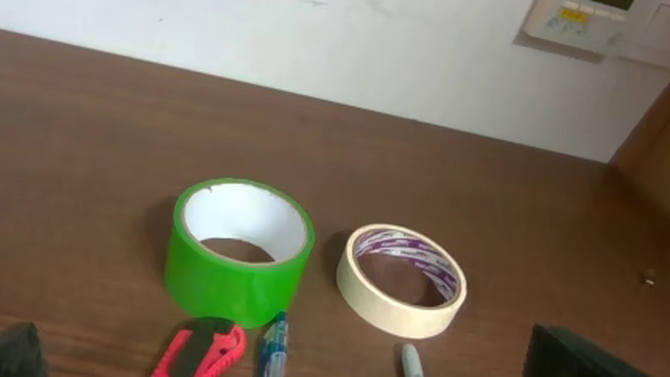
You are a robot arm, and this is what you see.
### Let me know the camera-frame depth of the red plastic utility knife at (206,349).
I'd estimate 27.9 cm.

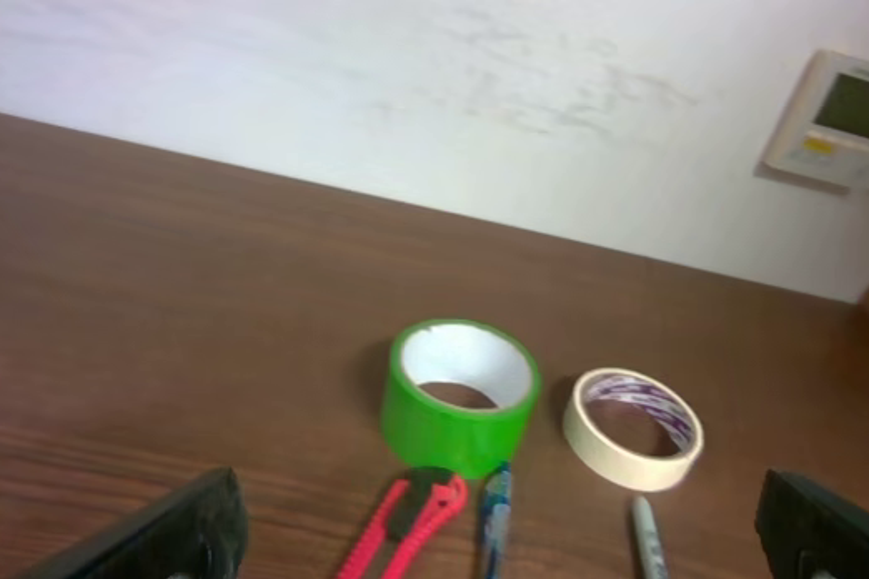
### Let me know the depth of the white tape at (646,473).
I'd estimate 32.9 cm.

